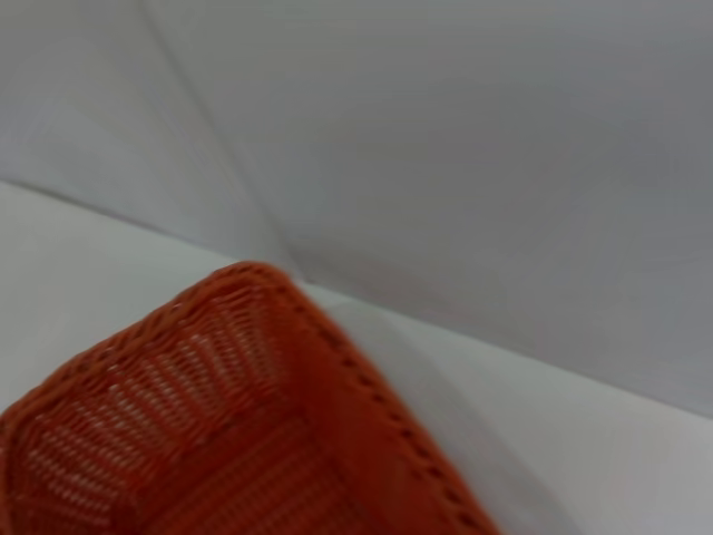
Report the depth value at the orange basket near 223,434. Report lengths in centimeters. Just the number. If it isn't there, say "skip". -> 43.6
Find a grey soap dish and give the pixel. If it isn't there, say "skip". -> skip
